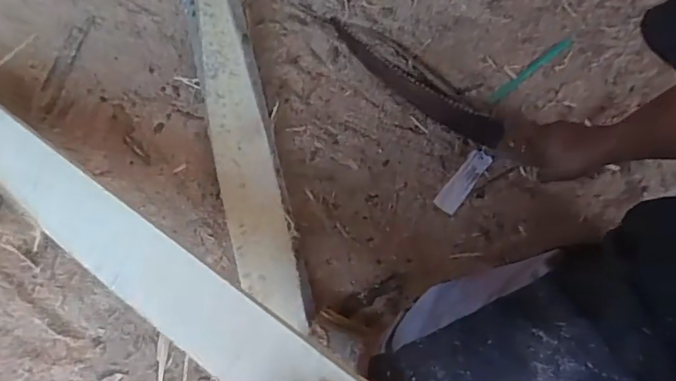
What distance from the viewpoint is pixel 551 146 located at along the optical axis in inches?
28.27

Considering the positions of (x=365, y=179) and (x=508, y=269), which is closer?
(x=508, y=269)

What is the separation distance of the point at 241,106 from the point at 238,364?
0.387 meters

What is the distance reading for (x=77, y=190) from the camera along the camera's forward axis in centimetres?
68.2

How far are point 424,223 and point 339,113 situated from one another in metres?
0.215

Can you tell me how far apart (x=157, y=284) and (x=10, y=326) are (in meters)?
0.298

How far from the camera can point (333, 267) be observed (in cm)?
77.4

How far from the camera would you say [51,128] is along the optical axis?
834 millimetres

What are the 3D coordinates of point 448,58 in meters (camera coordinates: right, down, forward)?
(0.177, -0.212, 0.860)

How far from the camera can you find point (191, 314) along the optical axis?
61.5cm

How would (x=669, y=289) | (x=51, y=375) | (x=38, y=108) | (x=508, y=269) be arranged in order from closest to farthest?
(x=669, y=289)
(x=508, y=269)
(x=51, y=375)
(x=38, y=108)

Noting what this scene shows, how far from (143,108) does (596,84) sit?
28.02 inches

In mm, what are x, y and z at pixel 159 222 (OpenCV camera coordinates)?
(-265, 48, 797)

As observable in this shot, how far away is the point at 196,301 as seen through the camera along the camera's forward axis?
24.28 inches

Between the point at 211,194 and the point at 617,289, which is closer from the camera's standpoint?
the point at 617,289

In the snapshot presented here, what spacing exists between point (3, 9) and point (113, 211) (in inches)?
18.78

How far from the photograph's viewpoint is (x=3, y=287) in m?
0.776

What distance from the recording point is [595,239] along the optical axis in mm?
797

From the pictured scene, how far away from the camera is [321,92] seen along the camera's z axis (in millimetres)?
839

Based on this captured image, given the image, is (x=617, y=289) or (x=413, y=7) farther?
(x=413, y=7)

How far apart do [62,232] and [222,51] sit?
1.134ft

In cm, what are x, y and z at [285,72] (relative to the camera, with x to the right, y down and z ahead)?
(-8.3, -18.7, 84.8)

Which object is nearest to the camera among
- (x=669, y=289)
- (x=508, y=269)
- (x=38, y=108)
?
(x=669, y=289)
